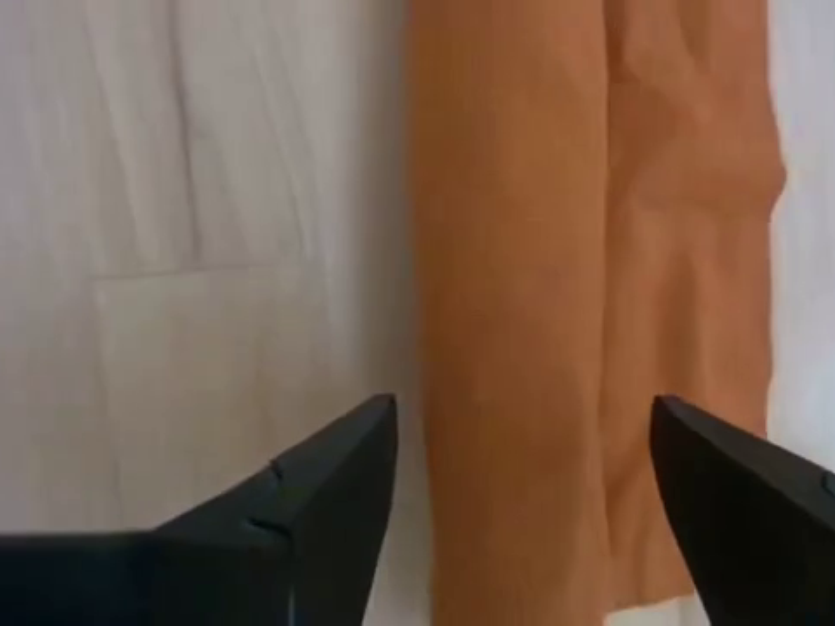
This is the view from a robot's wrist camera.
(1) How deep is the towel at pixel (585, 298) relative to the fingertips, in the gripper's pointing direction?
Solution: about 2.8 cm
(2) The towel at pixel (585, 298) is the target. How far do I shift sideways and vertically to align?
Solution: 1.5 cm to the right, 1.3 cm up
